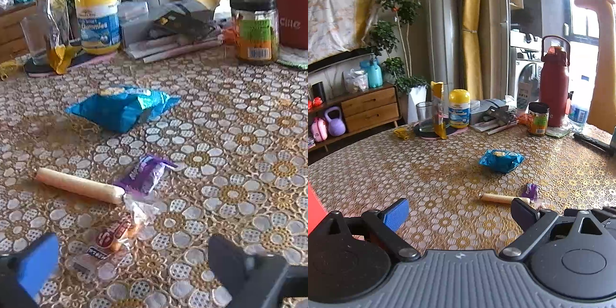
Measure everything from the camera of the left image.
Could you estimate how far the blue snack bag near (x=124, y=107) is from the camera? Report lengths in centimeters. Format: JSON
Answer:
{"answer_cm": 26.1}
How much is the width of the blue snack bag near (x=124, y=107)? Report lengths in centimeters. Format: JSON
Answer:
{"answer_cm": 3.4}
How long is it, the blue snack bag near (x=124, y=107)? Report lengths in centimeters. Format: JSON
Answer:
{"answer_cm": 8.9}
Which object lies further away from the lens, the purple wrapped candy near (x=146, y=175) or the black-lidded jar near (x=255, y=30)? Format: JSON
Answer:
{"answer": "black-lidded jar"}
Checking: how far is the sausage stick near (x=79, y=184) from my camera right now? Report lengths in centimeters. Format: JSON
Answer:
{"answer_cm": 22.4}
